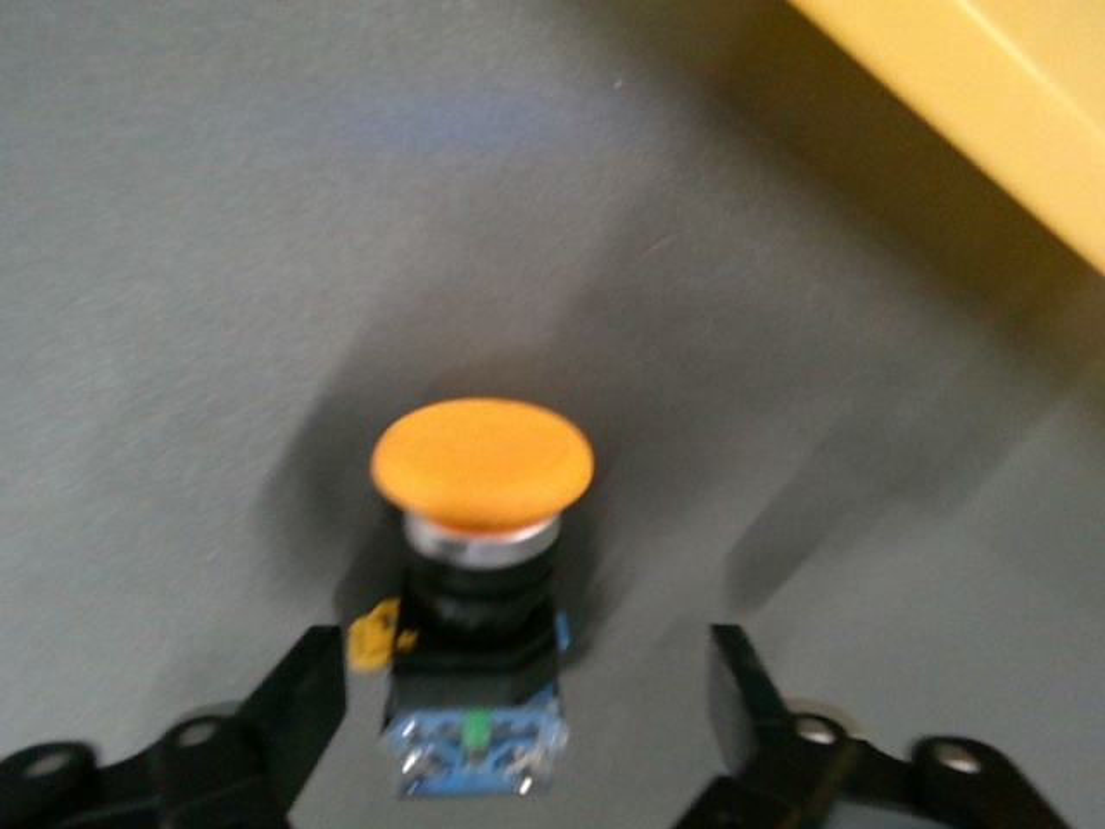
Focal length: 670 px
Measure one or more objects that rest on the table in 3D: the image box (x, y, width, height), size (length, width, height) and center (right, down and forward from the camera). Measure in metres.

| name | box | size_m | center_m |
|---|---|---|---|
| orange push button switch | [371, 397, 223, 137] | [0.039, 0.015, 0.030] | [-0.013, 0.008, 0.127] |

